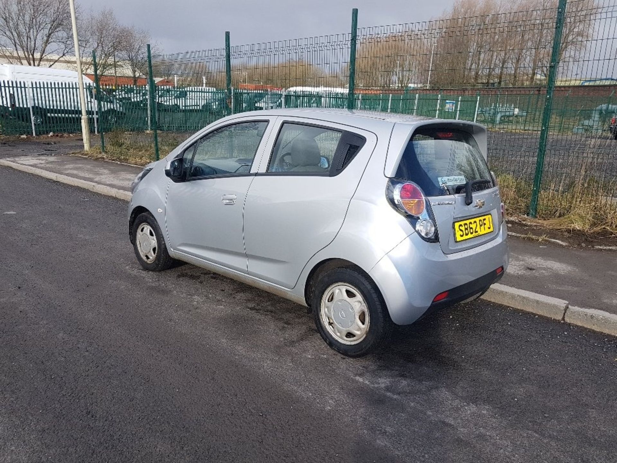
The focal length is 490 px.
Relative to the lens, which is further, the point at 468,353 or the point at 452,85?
the point at 452,85

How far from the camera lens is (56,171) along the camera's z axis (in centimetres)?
1153

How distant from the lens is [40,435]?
103 inches

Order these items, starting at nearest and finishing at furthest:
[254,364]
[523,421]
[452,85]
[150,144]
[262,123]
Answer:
[523,421], [254,364], [262,123], [452,85], [150,144]

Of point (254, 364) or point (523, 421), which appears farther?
point (254, 364)

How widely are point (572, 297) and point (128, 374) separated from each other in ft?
12.6

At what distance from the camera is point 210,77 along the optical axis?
1109 centimetres

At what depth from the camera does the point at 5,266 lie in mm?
5234

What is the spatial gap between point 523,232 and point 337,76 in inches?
160

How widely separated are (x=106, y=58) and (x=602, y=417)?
36392mm

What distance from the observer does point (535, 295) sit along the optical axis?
449 centimetres

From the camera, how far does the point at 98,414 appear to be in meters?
2.80

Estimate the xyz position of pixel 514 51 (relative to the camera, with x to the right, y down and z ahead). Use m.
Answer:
(2.97, -2.59, 7.12)

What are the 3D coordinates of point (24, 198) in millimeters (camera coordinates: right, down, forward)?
(-5131, -596, 8922)

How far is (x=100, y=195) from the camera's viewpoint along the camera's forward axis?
949 cm

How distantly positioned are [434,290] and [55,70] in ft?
81.1

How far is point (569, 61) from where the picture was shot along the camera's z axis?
21.5 feet

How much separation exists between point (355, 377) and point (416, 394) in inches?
16.2

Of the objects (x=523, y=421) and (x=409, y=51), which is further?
(x=409, y=51)

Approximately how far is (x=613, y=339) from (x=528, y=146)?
12.6 ft

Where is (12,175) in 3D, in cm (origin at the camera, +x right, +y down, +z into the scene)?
(-688, -130, 1147)

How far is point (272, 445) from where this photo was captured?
2598 mm

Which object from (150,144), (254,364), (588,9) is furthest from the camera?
(150,144)
